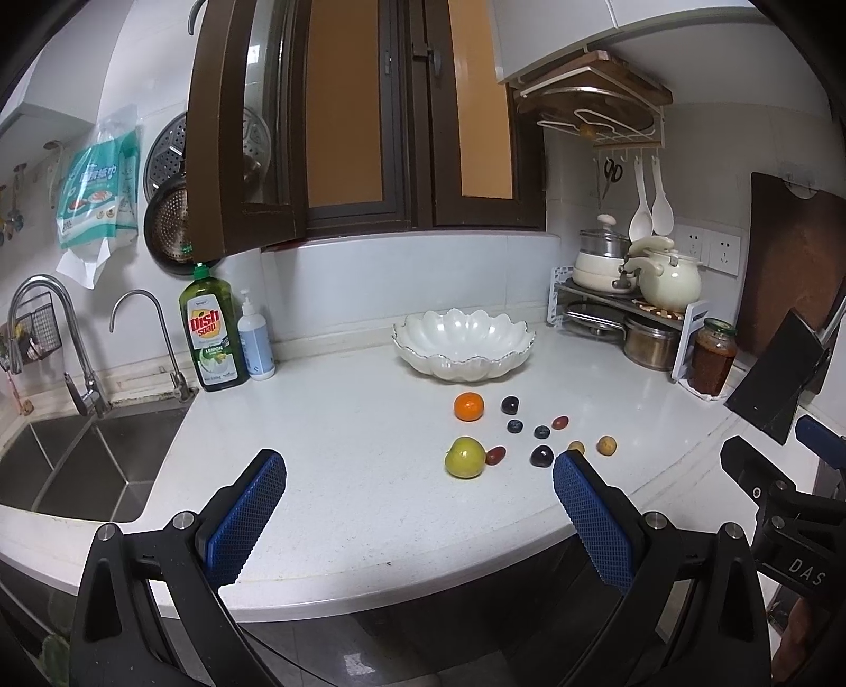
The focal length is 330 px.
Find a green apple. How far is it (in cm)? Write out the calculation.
Location: (465, 458)
Edges: (459, 477), (472, 438)
Size in the image = √((472 − 459)² + (477 − 438)²) = 41 px
Real size ≈ 4.7 cm
Distance from the camera = focal length × real size ÷ size in the image = 330 × 4.7 ÷ 41 = 37.8 cm
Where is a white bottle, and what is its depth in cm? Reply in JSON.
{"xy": [254, 335], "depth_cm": 57.3}
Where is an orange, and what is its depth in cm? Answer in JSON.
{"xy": [468, 406], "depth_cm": 46.4}
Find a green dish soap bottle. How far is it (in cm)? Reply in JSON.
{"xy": [207, 308], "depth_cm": 51.0}
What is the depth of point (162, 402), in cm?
54.6
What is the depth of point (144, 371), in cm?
58.5
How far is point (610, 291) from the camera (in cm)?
65.5
